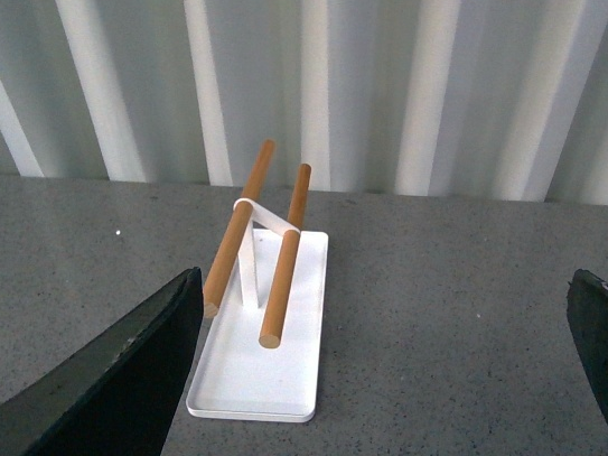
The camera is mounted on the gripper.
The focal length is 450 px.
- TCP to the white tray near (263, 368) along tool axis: 19.9 cm.
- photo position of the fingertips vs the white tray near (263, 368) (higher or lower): Higher.
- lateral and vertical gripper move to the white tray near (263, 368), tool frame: Left: 7.9 cm, down: 27.5 cm.
